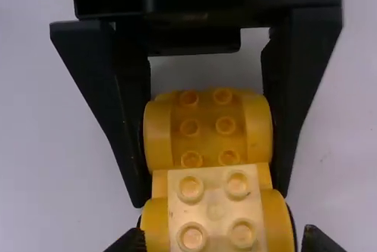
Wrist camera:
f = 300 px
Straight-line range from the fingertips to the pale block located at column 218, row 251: 0.005 metres.
